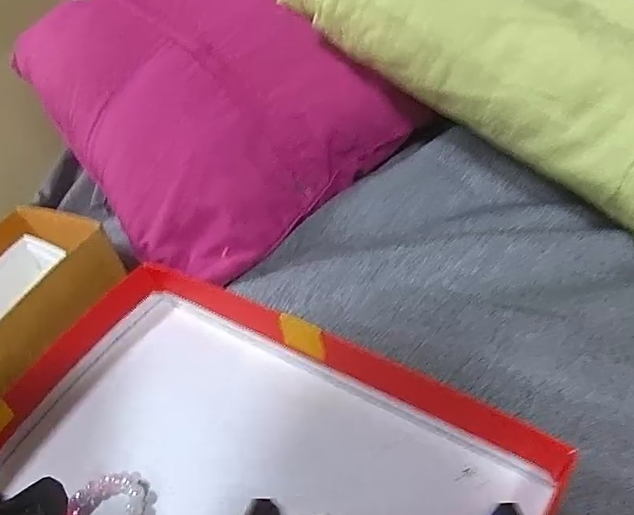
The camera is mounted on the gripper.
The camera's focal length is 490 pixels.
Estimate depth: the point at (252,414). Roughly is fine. Close to 21 cm.
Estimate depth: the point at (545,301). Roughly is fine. Close to 25 cm.
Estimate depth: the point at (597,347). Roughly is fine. Close to 22 cm.
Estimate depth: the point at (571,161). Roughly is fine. Close to 27 cm.
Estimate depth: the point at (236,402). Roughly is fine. Close to 22 cm.
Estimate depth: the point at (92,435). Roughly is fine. Close to 23 cm.
